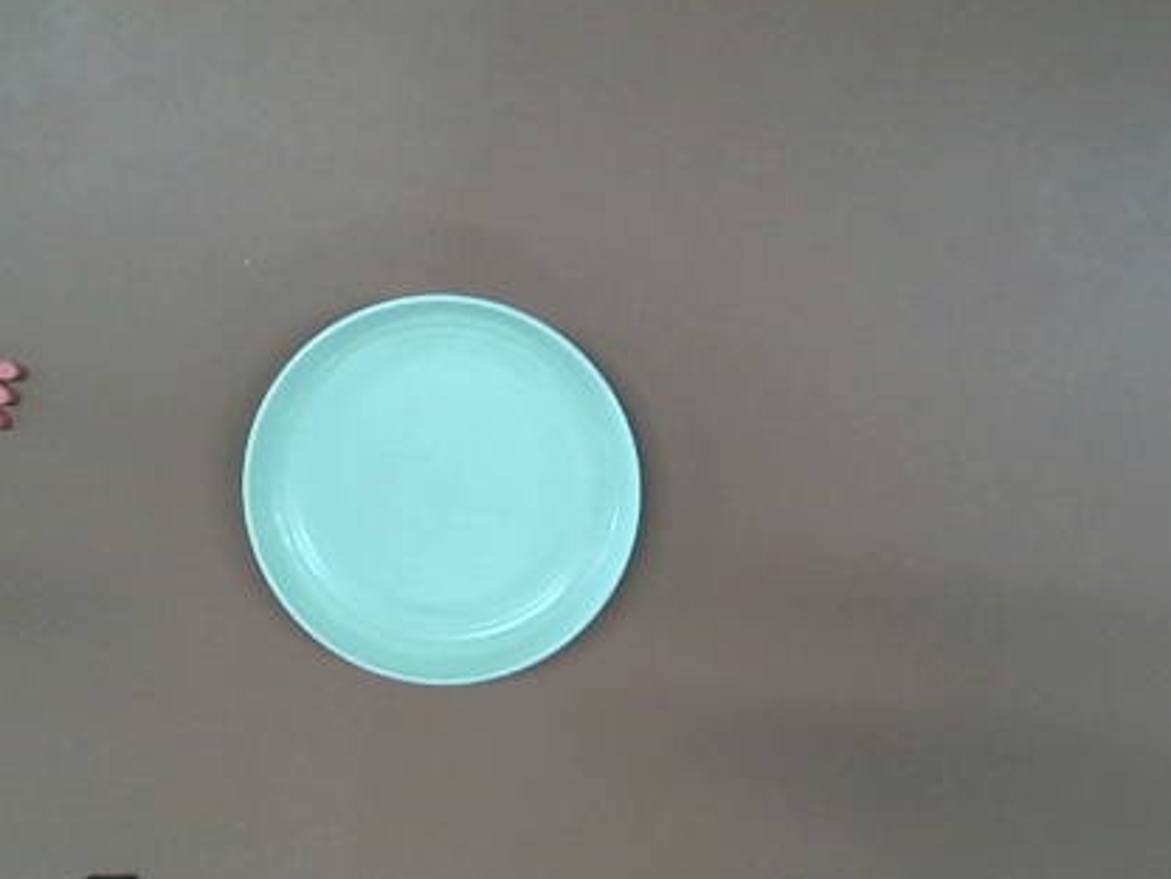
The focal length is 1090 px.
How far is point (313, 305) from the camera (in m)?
0.55
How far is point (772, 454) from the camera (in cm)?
56.8
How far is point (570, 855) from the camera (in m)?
0.61
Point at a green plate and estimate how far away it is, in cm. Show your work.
Location: (440, 463)
Opposite edges: (243, 490), (640, 490)
Apparent size = 640 − 243 = 397 px
Real size ≈ 20.0 cm
Depth = focal length × real size / apparent size = 1090 × 20.0 / 397 = 54.9 cm
